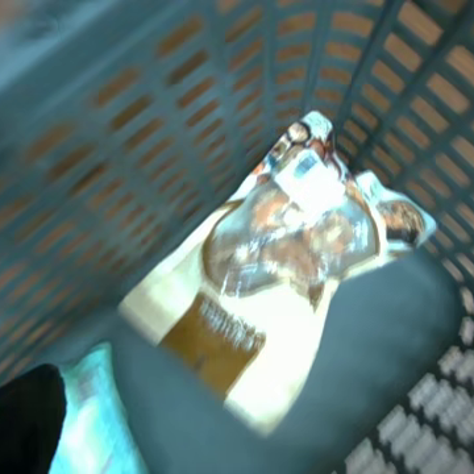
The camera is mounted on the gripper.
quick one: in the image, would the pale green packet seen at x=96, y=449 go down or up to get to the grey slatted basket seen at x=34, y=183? Up
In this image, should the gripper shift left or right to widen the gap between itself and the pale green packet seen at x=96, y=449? Right
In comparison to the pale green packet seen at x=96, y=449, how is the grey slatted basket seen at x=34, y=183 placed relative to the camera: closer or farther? Closer
